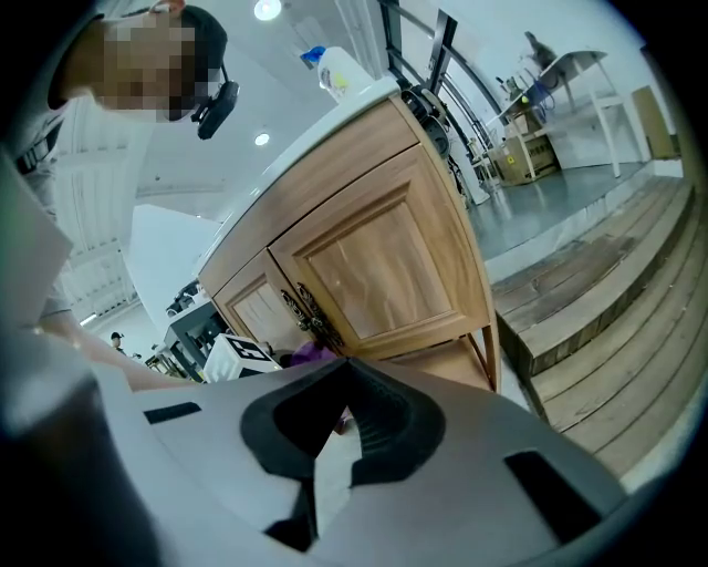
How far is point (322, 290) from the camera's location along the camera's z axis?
0.276m

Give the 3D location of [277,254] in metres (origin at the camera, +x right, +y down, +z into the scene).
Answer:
(-0.124, -0.039, 0.268)

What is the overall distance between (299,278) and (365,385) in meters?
0.222

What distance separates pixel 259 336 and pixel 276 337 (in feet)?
0.193

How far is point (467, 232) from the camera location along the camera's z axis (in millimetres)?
183

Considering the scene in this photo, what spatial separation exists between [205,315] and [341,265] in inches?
42.73

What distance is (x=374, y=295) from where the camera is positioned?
26.1cm

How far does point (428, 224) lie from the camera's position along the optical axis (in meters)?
0.197

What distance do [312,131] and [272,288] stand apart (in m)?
0.269

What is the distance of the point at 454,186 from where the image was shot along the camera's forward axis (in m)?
0.170

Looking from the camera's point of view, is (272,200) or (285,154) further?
(272,200)

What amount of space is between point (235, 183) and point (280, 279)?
610.2cm

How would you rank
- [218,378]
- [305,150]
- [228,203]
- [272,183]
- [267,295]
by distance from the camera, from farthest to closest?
[228,203], [267,295], [272,183], [305,150], [218,378]

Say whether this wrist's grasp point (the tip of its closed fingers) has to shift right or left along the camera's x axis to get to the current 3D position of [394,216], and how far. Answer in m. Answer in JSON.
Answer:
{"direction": "right", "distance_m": 0.065}

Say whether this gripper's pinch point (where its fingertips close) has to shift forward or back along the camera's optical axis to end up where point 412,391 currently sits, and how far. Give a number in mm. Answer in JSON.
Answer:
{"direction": "back", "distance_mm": 43}

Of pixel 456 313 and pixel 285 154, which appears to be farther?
pixel 456 313

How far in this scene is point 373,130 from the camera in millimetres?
169

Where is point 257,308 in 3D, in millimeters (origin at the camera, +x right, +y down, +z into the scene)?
(-212, 70, 348)

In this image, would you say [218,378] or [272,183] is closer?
[218,378]

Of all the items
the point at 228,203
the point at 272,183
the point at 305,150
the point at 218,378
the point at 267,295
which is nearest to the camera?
the point at 218,378

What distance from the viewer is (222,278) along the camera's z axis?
1.092ft

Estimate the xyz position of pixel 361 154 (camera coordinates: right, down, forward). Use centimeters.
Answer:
(1.4, -15.6, 18.5)

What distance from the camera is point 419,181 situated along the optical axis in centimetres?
17.8

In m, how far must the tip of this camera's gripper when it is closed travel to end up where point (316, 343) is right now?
0.216

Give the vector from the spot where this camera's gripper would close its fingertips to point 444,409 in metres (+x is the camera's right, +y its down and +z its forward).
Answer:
(0.043, -0.003, -0.058)

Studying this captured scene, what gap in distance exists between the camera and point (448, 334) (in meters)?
0.245

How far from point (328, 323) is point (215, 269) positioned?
11.72 inches
